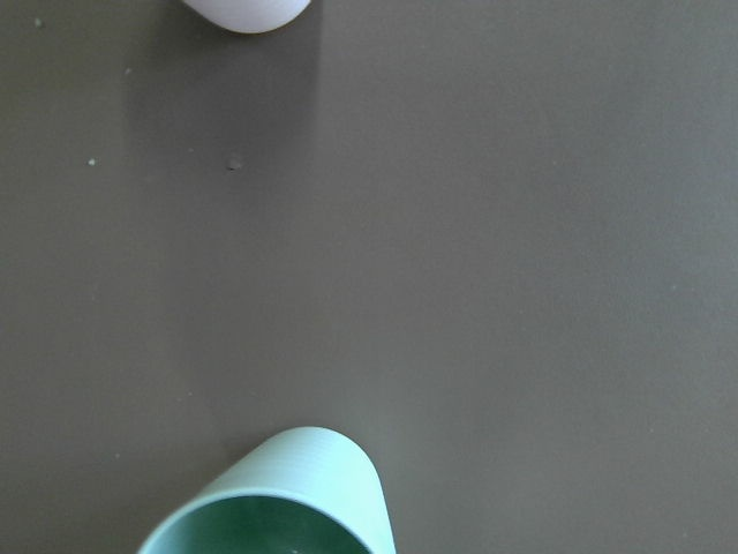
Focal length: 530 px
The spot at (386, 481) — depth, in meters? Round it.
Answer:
Around 0.22 meters.
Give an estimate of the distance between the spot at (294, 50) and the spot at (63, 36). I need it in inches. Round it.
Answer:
They're about 4 inches apart.
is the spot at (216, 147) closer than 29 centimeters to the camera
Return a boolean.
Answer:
true
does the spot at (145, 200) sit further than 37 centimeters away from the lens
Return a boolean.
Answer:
false
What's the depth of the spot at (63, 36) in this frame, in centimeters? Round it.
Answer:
Close to 22 centimeters.
